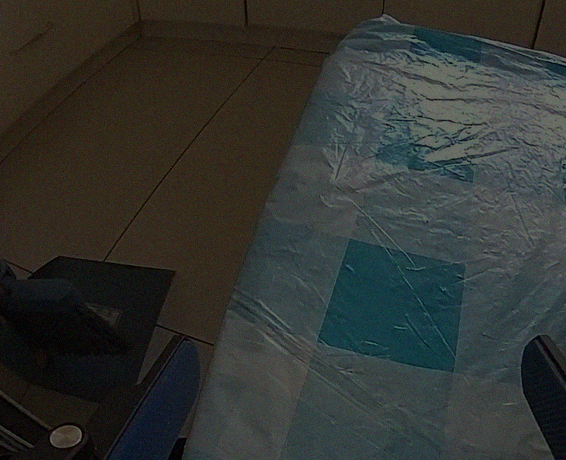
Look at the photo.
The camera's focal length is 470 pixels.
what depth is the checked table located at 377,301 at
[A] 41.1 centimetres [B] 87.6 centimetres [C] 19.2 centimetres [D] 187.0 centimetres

C

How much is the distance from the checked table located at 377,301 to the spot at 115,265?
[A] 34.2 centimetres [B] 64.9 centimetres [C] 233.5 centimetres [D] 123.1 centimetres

B

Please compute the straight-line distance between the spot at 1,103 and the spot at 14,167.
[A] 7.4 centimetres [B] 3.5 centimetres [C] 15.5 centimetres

C

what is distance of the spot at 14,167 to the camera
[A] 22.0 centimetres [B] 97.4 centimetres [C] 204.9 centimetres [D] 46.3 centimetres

B

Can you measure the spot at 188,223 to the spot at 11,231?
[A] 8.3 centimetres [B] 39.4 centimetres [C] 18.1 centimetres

B

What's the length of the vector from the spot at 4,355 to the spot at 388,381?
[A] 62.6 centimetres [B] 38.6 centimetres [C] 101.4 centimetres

A

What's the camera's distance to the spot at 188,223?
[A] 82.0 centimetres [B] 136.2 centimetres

A

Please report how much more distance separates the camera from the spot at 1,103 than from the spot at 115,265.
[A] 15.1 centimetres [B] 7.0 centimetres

A

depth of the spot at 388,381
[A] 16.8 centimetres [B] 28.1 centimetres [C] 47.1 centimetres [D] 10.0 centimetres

A

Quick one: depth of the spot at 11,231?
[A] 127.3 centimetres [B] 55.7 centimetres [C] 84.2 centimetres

C

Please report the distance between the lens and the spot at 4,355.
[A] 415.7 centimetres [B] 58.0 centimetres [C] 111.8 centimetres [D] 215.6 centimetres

B

